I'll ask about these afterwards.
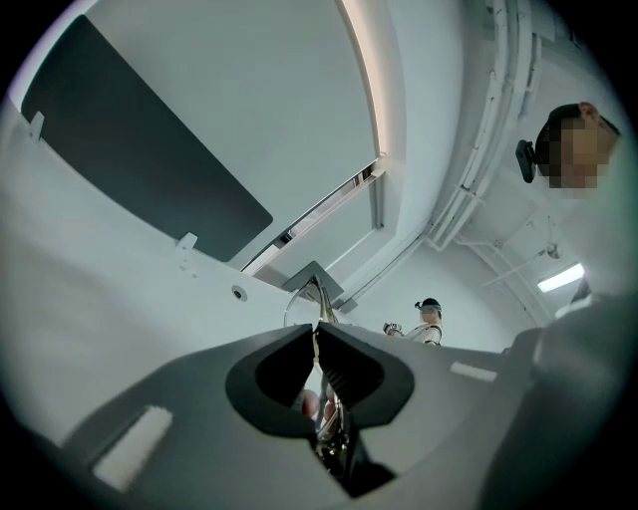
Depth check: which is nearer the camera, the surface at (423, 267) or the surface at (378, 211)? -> the surface at (378, 211)
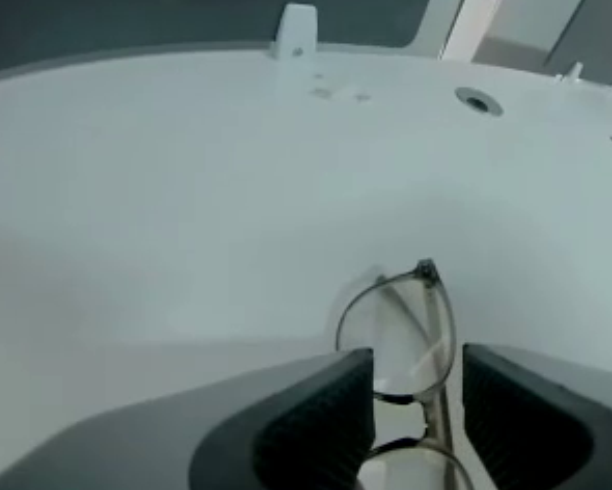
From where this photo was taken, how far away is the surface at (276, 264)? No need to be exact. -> roughly 18 cm
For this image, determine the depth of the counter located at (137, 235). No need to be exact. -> roughly 18 cm
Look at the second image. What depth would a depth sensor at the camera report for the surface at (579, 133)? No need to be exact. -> roughly 33 cm
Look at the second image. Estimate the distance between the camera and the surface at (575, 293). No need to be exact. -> roughly 17 cm
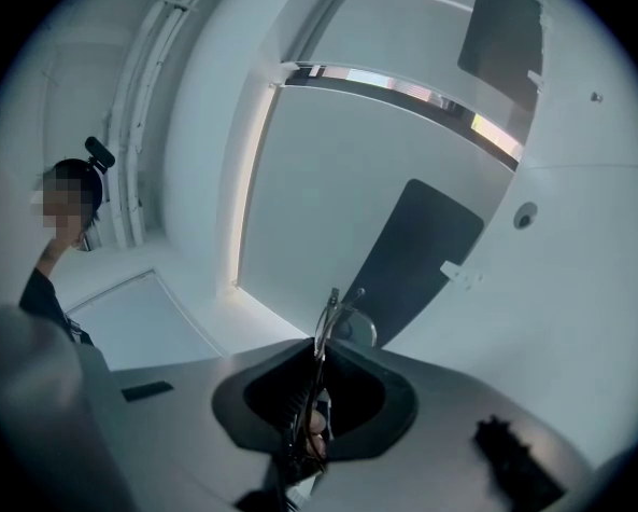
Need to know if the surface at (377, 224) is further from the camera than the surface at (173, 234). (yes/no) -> no
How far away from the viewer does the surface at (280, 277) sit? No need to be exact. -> roughly 95 cm
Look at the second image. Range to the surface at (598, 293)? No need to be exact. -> roughly 17 cm
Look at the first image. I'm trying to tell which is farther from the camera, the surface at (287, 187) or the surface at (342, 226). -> the surface at (342, 226)
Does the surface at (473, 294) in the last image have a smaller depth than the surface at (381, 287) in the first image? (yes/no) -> yes
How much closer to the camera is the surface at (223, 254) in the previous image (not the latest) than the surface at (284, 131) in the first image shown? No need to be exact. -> 30 cm
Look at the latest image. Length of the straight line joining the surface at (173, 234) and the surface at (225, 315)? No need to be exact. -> roughly 91 cm
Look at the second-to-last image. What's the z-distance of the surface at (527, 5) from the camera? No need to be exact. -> roughly 54 cm
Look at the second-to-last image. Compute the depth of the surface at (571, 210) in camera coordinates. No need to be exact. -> roughly 22 cm
